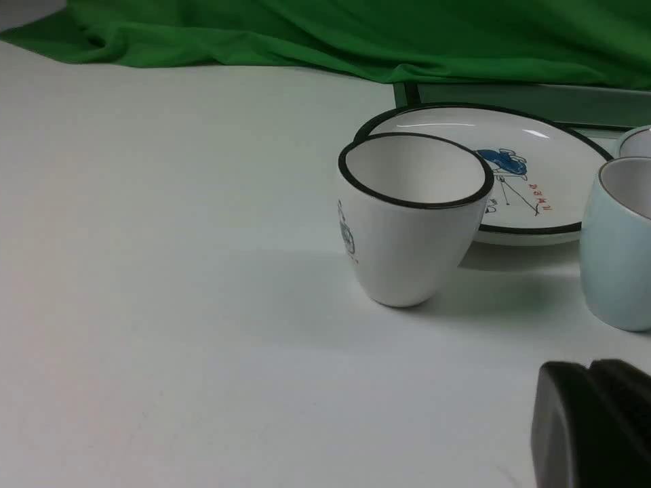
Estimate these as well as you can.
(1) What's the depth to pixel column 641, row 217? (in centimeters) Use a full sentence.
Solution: Pixel column 641, row 217 lies at roughly 27.6 cm from the camera.
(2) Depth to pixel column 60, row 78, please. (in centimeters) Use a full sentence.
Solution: From the viewpoint of this photo, pixel column 60, row 78 is 55.9 cm away.
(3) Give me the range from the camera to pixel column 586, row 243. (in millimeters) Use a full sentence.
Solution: Pixel column 586, row 243 sits 314 mm from the camera.
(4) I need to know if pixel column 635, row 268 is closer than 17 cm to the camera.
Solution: no
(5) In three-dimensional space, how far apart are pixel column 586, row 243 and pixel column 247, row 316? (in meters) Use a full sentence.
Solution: distance from pixel column 586, row 243 to pixel column 247, row 316 is roughly 0.181 m
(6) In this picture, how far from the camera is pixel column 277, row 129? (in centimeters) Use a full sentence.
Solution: The distance from the camera to pixel column 277, row 129 is 50.3 cm.
